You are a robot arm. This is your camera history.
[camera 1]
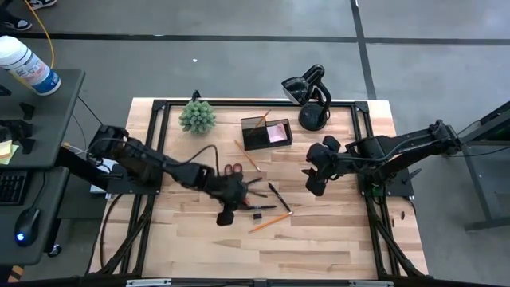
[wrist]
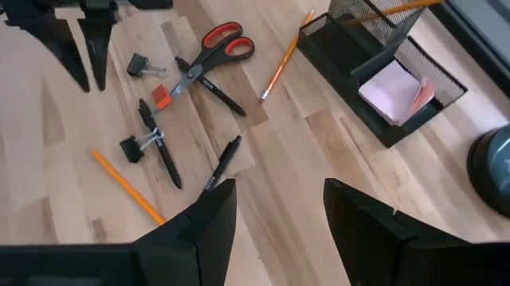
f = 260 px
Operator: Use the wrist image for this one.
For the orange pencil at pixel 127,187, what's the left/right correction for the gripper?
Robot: left 18.0 cm
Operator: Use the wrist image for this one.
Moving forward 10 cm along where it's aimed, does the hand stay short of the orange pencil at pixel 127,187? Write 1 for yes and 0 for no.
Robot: 1
